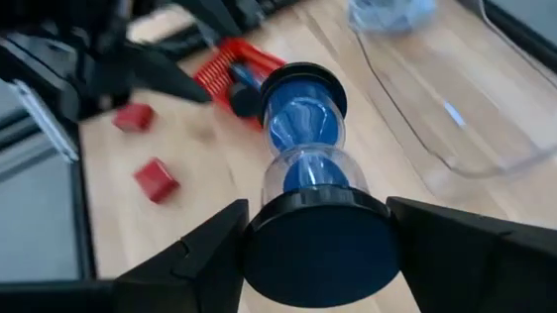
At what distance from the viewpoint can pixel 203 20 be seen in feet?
0.640

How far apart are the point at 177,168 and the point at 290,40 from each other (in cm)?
30.8

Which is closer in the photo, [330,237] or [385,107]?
[330,237]

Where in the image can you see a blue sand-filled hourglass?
[307, 140]

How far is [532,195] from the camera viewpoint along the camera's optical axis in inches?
14.72

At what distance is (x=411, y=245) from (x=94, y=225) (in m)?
0.537

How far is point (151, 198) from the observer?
1.574 ft

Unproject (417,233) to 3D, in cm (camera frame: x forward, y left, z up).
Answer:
(8.2, -3.6, -2.0)

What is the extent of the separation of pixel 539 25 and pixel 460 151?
11.49 inches

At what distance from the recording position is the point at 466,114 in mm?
444

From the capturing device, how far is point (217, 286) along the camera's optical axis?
0.072 metres

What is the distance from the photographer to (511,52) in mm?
471

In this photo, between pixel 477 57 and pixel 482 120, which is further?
pixel 477 57

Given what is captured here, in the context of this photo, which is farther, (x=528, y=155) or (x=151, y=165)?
(x=151, y=165)

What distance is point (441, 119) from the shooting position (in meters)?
0.449

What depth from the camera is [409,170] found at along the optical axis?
16.77 inches

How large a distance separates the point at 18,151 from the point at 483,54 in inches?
32.73

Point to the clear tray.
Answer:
(491,121)

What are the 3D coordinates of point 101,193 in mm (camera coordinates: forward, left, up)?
(534, 288, -61)
